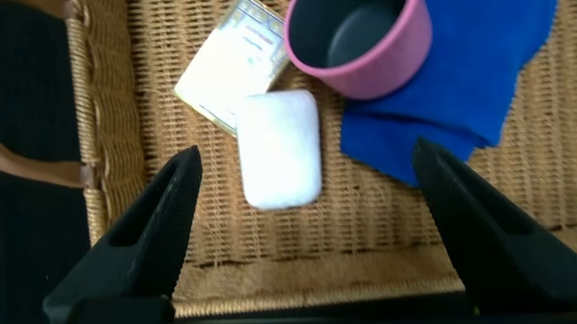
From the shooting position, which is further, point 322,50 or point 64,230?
point 64,230

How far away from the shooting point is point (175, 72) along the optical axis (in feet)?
0.78

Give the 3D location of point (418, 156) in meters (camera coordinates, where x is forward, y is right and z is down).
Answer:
(0.119, 0.056, -0.002)

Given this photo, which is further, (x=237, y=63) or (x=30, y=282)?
(x=30, y=282)

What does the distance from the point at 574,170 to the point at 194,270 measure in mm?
323

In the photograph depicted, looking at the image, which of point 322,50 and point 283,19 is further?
point 283,19

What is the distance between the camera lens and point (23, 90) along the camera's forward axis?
0.25 meters

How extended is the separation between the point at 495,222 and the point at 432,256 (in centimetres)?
15.9

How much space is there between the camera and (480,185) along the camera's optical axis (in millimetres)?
90

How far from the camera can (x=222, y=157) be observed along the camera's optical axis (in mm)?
241

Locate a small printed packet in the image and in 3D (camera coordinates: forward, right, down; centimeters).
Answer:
[233, 69], at (22.2, -3.8, -6.9)

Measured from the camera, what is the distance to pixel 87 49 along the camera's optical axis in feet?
0.61

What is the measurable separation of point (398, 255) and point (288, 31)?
0.608 feet

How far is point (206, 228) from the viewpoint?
0.24m

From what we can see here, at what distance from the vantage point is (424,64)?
0.618ft

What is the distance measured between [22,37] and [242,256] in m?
0.26

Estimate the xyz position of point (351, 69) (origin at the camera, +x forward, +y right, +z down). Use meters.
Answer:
(0.158, 0.037, -0.050)

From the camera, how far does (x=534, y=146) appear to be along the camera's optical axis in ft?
0.79
